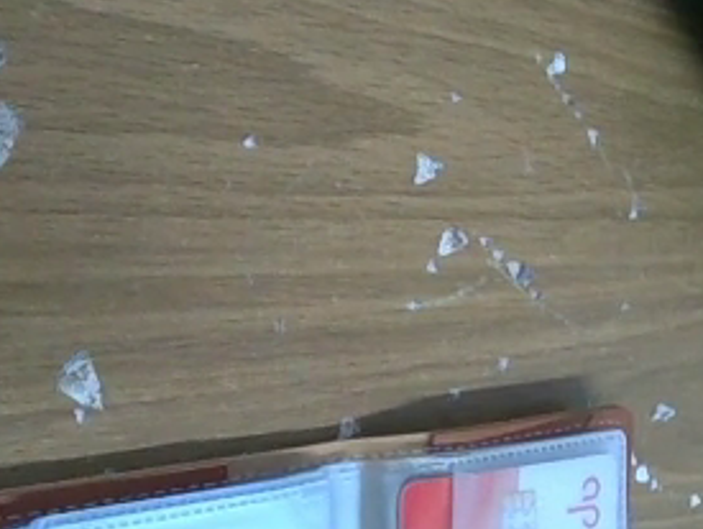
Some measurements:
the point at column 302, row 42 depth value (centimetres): 18.2
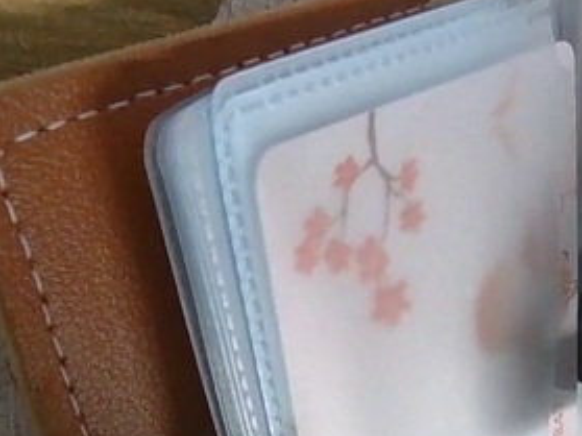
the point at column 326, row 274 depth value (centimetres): 8.1
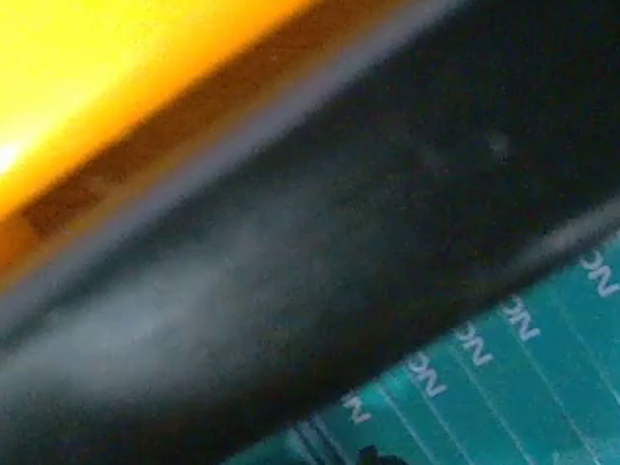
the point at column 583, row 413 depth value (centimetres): 10.0
